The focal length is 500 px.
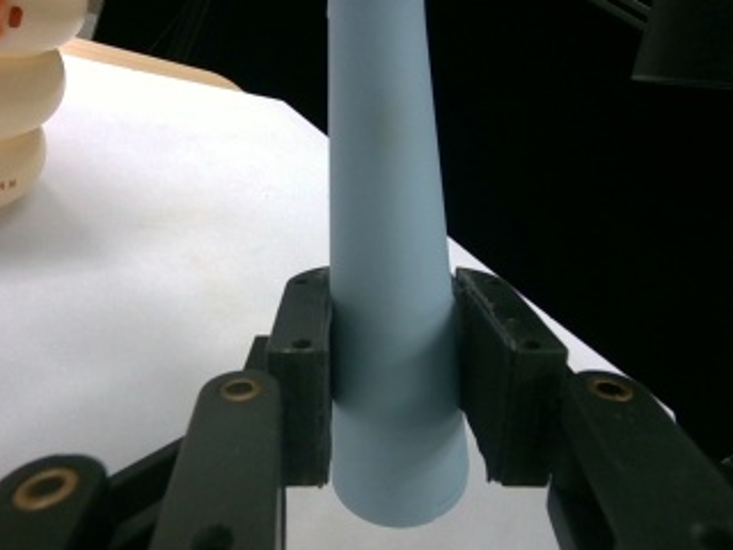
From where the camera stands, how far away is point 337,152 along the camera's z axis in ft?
0.325

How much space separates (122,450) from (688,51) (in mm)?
170

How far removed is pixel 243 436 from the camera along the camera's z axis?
0.196ft

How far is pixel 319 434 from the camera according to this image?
0.077 metres

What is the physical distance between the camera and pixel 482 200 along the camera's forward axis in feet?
2.892

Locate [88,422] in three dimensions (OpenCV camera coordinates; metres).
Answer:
(-0.087, 0.046, 0.152)

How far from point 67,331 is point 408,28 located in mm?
153

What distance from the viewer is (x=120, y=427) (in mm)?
157

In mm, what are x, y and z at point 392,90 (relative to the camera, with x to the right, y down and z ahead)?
(5, -36, 97)

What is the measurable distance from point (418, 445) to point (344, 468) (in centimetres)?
1.5

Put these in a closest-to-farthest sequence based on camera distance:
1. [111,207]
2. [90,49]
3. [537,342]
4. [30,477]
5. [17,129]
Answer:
[30,477]
[537,342]
[17,129]
[111,207]
[90,49]

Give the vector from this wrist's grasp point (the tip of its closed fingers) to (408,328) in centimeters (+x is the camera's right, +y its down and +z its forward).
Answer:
(0.1, 0.2, -2.2)

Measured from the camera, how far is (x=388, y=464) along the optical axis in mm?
91

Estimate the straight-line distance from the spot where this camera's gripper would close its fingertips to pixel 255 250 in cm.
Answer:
18.7

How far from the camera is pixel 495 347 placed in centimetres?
8.1

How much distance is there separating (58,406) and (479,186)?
0.808m

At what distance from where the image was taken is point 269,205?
13.41 inches

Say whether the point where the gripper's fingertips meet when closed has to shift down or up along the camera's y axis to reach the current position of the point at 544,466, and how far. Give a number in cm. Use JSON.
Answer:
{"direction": "down", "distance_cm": 2.3}

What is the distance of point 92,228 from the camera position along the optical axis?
0.224 meters

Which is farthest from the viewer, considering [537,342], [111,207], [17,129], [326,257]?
[326,257]

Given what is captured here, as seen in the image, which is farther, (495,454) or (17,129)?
(17,129)

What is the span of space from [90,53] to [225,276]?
31.8cm

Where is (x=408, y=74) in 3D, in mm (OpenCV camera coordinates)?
(8, -40, 99)

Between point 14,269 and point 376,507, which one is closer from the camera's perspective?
point 376,507

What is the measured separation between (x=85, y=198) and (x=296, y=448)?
21.4cm

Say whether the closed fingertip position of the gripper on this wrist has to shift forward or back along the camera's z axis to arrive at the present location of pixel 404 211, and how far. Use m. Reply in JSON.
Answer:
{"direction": "back", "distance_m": 0.019}

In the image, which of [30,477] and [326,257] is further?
[326,257]
